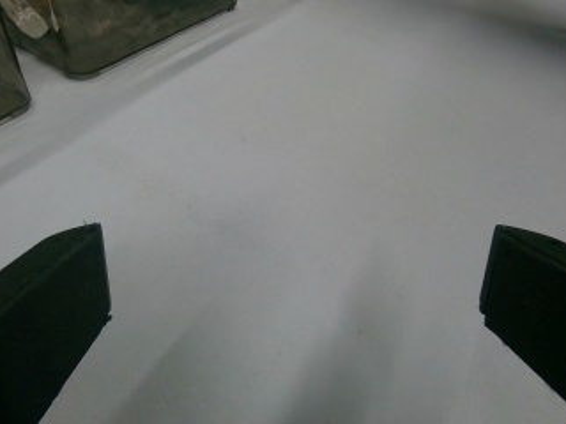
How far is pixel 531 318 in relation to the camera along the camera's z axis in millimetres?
76

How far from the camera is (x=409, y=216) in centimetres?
18.0

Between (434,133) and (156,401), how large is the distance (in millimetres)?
199

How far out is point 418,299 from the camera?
0.497 feet

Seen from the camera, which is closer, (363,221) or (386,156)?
(363,221)

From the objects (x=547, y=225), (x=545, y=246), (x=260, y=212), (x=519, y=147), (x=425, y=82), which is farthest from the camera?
(x=425, y=82)

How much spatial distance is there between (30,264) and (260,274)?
3.54 inches

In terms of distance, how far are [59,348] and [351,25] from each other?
0.31 meters

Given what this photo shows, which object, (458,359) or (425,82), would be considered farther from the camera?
(425,82)

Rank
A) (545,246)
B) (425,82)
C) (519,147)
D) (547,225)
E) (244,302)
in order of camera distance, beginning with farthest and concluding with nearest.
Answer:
(425,82)
(519,147)
(547,225)
(244,302)
(545,246)

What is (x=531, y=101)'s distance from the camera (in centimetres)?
27.6

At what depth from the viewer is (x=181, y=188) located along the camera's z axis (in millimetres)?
164

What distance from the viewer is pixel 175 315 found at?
0.13 meters

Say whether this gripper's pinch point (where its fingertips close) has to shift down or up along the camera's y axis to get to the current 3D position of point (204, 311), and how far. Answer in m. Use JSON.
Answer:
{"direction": "down", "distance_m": 0.027}

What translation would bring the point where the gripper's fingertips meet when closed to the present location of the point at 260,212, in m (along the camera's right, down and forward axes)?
(-0.012, -0.007, 0.050)

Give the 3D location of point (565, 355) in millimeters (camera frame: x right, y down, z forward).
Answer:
(50, 25, 70)

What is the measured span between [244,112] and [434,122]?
0.12 m

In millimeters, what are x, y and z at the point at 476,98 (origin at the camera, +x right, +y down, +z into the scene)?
(130, -77, 266)

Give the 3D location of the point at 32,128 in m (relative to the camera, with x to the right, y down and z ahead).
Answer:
(-0.116, -0.039, 0.170)

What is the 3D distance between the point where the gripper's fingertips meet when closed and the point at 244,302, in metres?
0.04

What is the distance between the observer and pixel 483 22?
0.36 m

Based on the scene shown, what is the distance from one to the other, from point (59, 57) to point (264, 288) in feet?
0.53

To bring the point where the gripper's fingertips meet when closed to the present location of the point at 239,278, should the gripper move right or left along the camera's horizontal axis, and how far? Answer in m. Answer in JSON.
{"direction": "left", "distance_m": 0.019}

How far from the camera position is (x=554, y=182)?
21.8 cm

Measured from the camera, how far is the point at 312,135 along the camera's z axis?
20.6cm

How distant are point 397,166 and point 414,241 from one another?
4.7 centimetres
